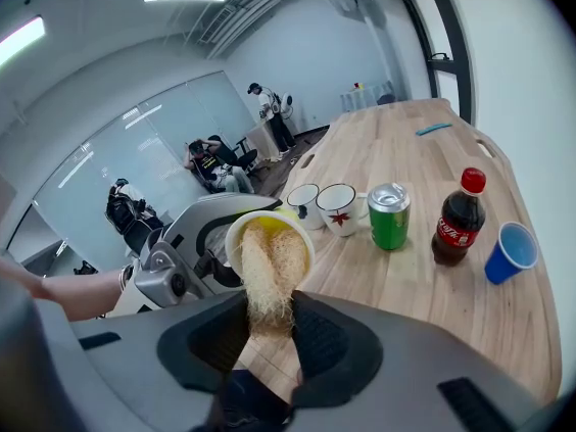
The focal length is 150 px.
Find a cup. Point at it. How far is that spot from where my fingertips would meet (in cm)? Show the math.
Where the fingertips would meet: pixel (260, 288), depth: about 10.7 cm
Cup: pixel (337, 199), depth: about 27.4 cm
Ahead = object depth - fingertip depth = 27.4 - 10.7 = 16.7 cm
Right of the fingertips: about 13.2 cm
Down from the fingertips: about -8.3 cm
Total distance = sqrt(ahead^2 + right^2 + down^2) = sqrt(16.7^2 + 13.2^2 + (-8.3)^2) = 22.8 cm
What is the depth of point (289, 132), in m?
3.064
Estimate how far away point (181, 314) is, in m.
0.064
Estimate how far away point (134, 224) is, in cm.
139.6
